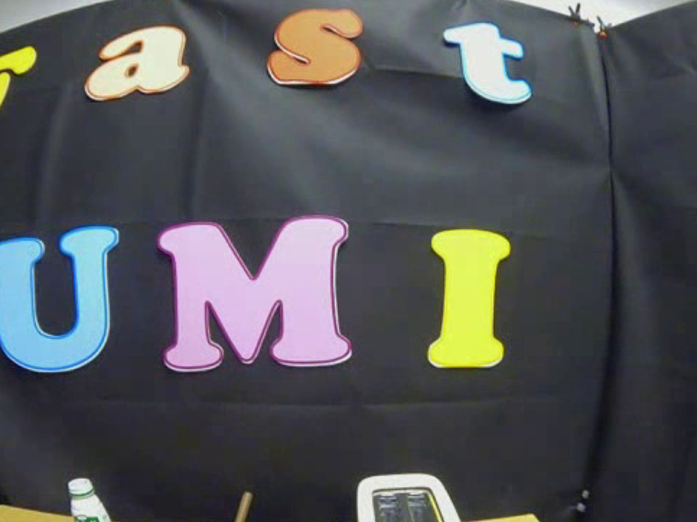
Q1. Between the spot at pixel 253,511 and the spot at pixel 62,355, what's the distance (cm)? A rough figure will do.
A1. 57 centimetres.

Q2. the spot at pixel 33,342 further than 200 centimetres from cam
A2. No.

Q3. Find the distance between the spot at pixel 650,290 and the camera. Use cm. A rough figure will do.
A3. 91 centimetres.

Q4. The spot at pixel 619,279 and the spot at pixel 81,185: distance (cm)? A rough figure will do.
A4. 128 centimetres.

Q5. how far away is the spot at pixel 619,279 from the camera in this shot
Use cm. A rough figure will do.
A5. 100 centimetres.

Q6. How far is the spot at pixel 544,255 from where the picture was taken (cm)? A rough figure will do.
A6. 101 centimetres.

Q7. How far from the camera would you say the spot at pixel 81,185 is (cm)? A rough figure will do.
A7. 91 centimetres.

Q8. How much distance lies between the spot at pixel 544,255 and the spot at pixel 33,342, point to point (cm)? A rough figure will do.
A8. 116 centimetres.

